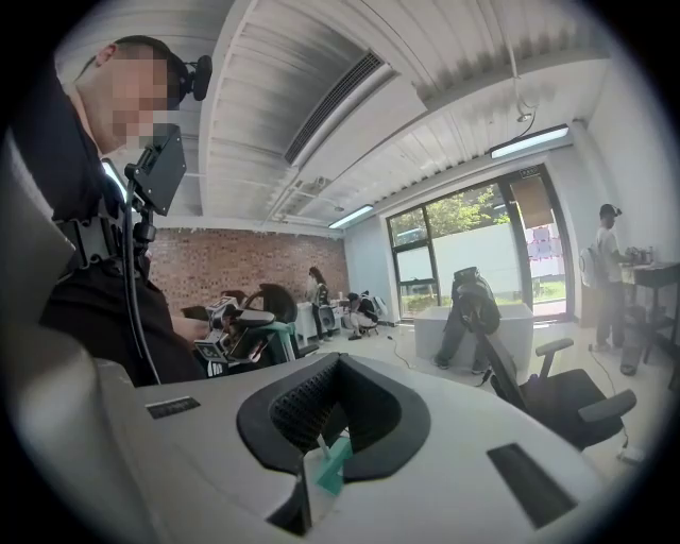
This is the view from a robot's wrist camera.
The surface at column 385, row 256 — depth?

approx. 5.02 m

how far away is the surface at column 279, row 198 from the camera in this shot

approx. 3.45 m

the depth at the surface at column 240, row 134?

approx. 1.77 m

